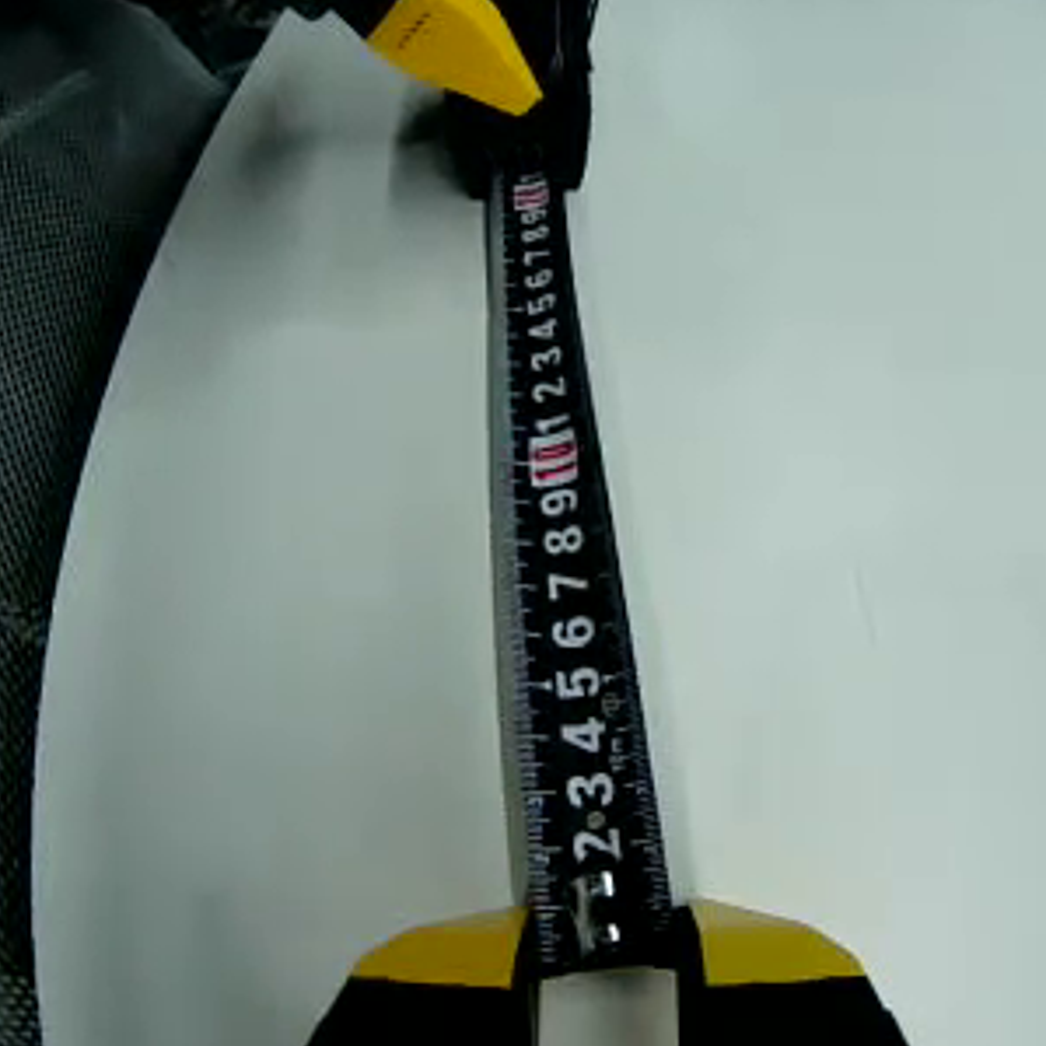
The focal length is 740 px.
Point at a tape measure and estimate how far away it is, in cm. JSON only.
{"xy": [582, 788], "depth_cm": 12.6}
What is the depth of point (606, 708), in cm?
13.3
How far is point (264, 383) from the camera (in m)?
0.187
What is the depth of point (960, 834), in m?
0.126
